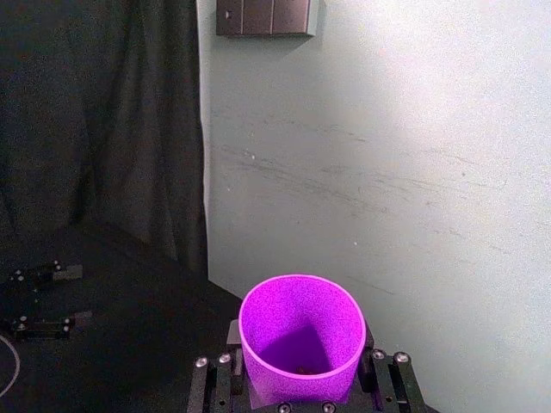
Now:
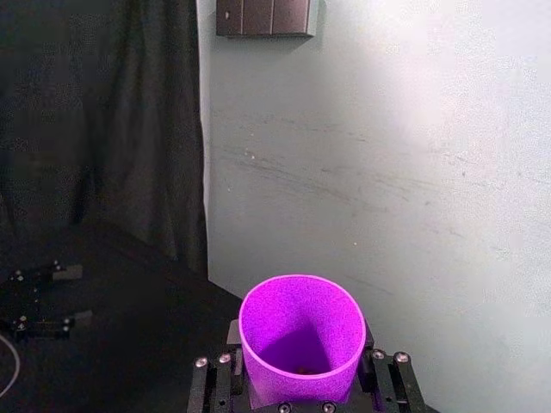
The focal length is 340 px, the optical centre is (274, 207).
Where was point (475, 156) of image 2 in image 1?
[475, 156]
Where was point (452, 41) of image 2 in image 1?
[452, 42]
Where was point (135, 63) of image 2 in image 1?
[135, 62]
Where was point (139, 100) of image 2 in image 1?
[138, 99]
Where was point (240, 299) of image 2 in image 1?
[240, 299]
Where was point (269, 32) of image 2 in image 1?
[269, 32]
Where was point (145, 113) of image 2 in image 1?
[145, 112]
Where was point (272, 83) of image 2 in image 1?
[272, 83]
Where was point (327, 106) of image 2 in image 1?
[327, 106]
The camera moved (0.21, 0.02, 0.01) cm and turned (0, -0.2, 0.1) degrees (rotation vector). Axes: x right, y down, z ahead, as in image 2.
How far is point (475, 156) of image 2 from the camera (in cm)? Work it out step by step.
In image 1: (475, 156)
Lens distortion: small
Without the rotation = (475, 156) rotated by (0, 0.2, -0.1) degrees = (477, 156)
Disparity in x = 477 - 475 = 2 px, too small to triangulate
Estimated depth ≈ 59.5 cm
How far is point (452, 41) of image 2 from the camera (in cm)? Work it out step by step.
In image 1: (452, 42)
Lens distortion: small
Without the rotation = (452, 42) rotated by (0, 0.2, -0.1) degrees = (453, 41)
Disparity in x = 453 - 452 = 1 px, too small to triangulate
Estimated depth ≈ 57.5 cm
